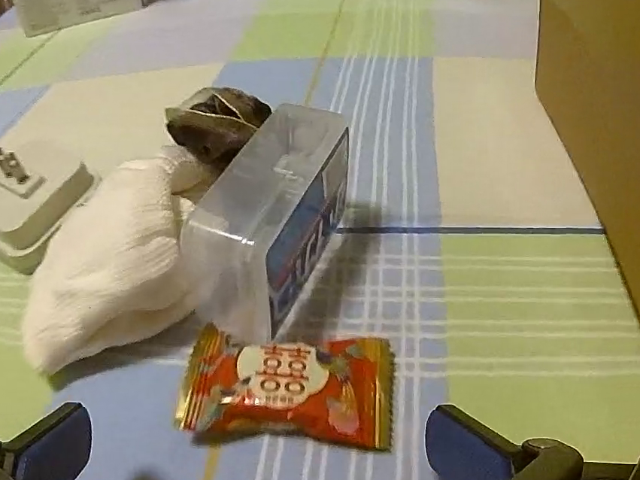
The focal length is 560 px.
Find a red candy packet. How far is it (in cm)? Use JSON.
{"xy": [332, 392], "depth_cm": 17.5}
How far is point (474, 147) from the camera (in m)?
0.27
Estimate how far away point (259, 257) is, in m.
0.17
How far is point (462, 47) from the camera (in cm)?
35.2
